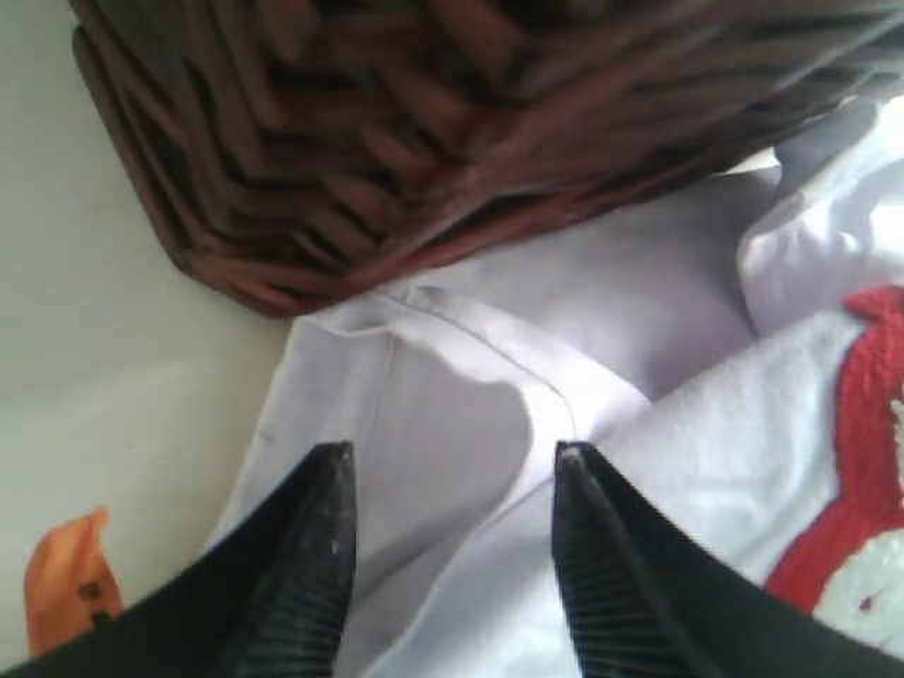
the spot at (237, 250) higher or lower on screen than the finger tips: higher
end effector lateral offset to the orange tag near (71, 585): left: 5.8 cm
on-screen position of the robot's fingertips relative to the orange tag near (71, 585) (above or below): above
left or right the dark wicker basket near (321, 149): left
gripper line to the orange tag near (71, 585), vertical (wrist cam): down: 0.3 cm
